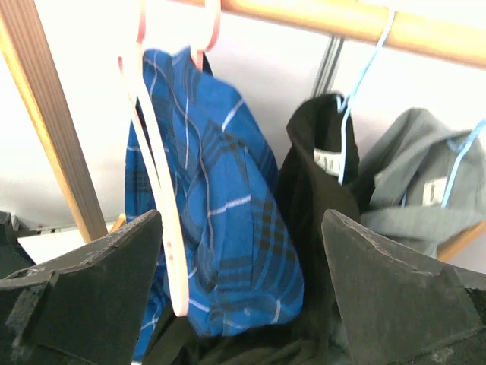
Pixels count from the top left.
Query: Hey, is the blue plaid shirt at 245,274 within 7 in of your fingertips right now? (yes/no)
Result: yes
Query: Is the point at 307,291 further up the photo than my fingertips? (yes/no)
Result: no
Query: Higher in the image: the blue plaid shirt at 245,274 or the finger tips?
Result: the finger tips
